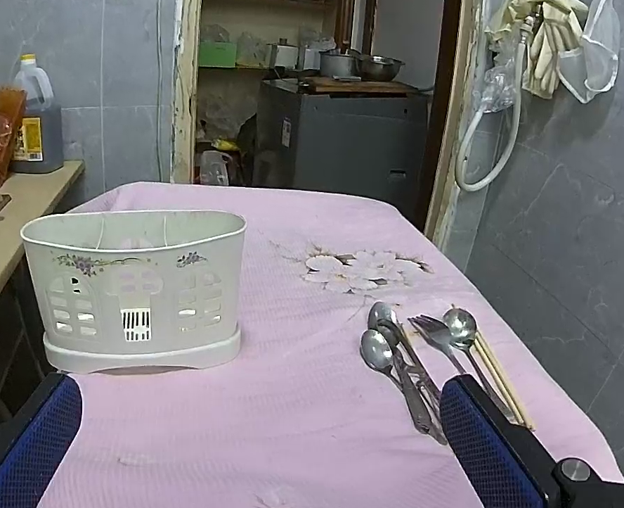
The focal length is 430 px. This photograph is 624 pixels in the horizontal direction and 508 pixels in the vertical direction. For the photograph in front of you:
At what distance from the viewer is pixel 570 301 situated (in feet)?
2.856

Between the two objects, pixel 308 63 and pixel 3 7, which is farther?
pixel 308 63

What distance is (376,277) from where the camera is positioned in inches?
22.27

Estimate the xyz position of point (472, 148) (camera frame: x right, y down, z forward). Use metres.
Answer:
(0.440, -0.281, 1.095)

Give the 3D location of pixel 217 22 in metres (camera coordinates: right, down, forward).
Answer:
(-0.457, -1.190, 1.959)

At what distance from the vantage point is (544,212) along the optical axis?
95.2 cm

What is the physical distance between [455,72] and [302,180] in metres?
0.609

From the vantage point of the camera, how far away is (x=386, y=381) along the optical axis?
0.381m

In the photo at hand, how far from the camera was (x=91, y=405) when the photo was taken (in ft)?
0.990

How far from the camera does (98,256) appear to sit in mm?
289

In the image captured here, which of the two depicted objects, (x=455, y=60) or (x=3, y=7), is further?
(x=455, y=60)

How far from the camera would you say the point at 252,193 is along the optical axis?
704 millimetres

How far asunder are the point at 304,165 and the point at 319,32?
1.112m

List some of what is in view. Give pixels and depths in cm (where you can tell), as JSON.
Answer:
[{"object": "pink-clothed table", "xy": [239, 469], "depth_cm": 26.7}, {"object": "open doorway", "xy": [324, 47]}, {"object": "hanging hose", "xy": [515, 127], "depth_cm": 96.0}, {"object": "white utensil holder", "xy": [132, 295], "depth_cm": 31.4}]

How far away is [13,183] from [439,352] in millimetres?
796

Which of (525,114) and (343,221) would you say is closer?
(343,221)

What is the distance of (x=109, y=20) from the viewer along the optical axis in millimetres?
738

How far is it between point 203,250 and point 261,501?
186 millimetres
